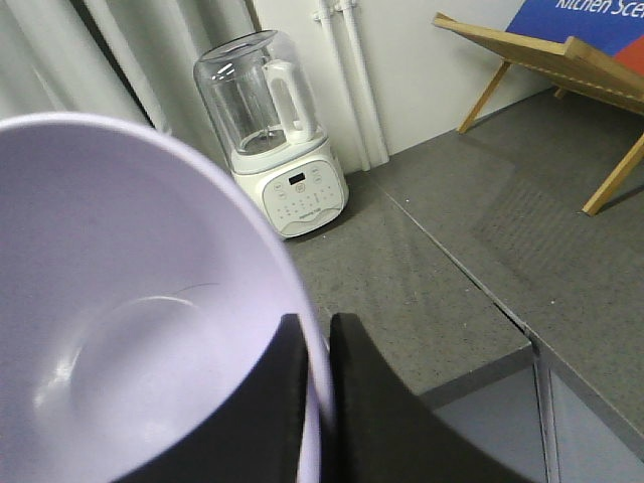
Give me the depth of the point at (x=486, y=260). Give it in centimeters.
~75.0cm
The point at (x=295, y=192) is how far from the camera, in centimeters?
~90.5cm
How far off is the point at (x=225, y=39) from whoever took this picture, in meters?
~0.992m
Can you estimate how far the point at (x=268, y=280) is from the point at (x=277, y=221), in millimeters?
~782mm
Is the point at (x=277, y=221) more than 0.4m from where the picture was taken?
Yep
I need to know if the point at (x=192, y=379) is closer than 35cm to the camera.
Yep
